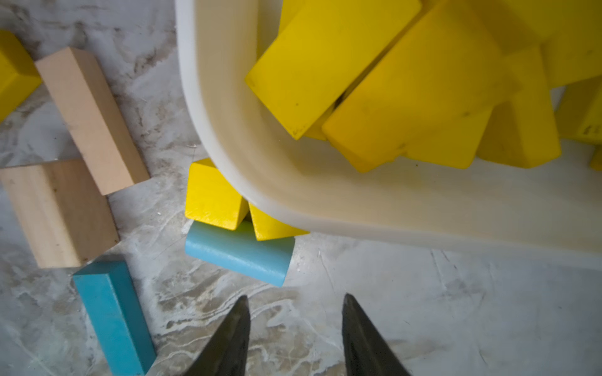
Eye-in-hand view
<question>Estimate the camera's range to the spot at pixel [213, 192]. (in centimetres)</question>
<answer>about 11.1 centimetres</answer>
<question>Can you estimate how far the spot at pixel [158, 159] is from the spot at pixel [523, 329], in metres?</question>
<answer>about 0.280 metres</answer>
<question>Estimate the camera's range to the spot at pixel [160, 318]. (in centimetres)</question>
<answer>about 17.2 centimetres</answer>
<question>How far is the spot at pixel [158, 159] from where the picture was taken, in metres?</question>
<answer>about 0.139 metres</answer>
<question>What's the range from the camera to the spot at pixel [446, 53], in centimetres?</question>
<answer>about 6.4 centimetres</answer>
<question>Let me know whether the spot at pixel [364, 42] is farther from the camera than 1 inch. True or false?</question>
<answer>true</answer>
